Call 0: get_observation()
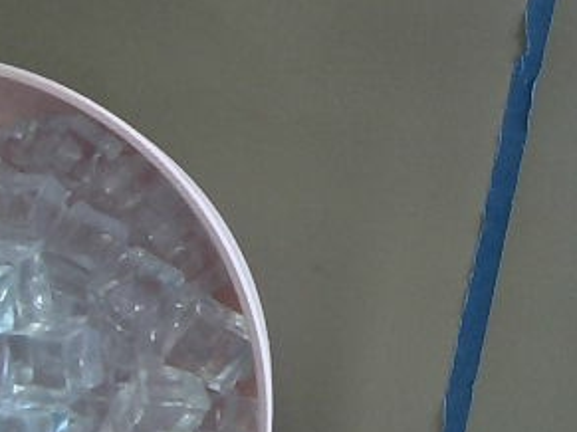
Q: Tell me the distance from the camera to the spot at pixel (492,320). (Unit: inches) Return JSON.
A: {"result_in": 13.5}
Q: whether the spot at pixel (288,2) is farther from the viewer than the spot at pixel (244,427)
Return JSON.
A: {"result": true}
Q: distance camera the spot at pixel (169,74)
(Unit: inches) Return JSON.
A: {"result_in": 14.1}
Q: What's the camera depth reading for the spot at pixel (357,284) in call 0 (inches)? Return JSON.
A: {"result_in": 13.9}
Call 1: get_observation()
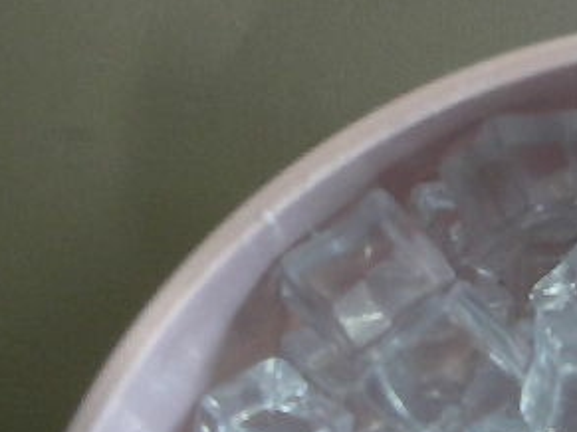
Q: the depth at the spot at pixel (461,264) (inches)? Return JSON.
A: {"result_in": 6.6}
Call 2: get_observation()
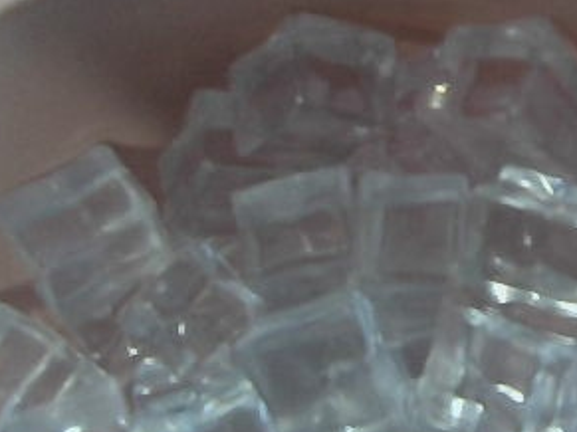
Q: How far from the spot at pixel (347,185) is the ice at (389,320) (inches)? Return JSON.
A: {"result_in": 1.0}
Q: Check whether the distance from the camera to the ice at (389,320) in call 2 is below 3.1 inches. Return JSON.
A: {"result": false}
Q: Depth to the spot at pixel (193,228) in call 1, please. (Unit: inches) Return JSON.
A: {"result_in": 8.7}
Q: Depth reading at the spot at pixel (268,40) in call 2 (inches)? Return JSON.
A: {"result_in": 6.2}
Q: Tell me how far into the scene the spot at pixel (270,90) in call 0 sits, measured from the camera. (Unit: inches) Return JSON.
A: {"result_in": 13.9}
